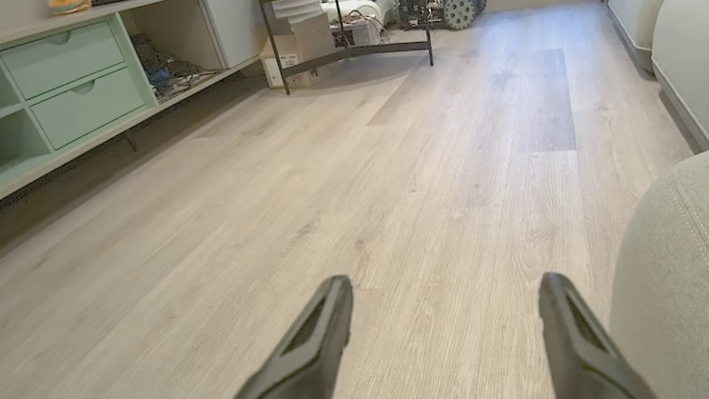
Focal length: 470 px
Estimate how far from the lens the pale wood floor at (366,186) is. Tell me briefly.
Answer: About 1.35 metres from the camera.
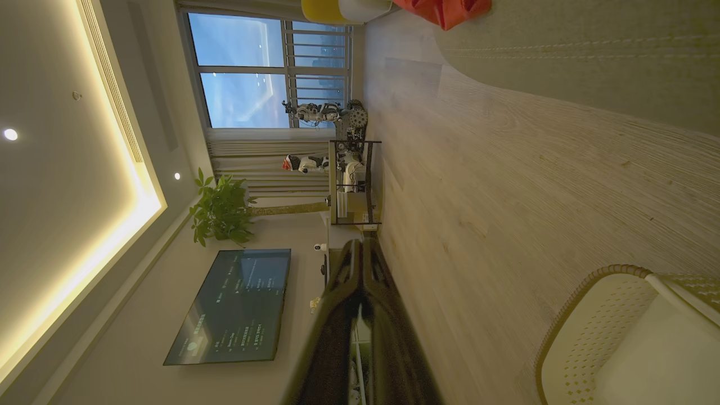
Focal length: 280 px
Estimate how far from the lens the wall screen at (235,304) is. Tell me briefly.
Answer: About 2.48 metres from the camera.
